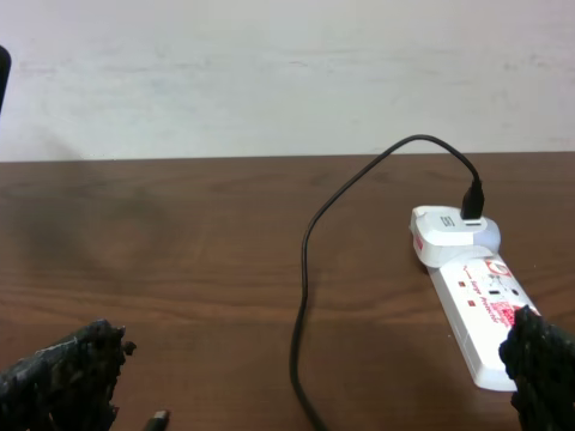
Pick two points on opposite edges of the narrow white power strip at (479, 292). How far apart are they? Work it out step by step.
Real size ≈ 6.4 cm
Opposite edges: (443, 309), (515, 277)
Size in the image = sqrt((515 - 443)^2 + (309 - 277)^2) = 79 px
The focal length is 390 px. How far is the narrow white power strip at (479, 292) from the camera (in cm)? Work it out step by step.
Distance = focal length * real size / size in the image = 390 * 6.4 / 79 = 31.6 cm
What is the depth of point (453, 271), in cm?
32.6
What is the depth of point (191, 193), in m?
0.525
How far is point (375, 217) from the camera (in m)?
0.454
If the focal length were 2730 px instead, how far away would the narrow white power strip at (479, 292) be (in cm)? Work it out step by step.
Distance = focal length * real size / size in the image = 2730 * 6.4 / 79 = 221.2 cm
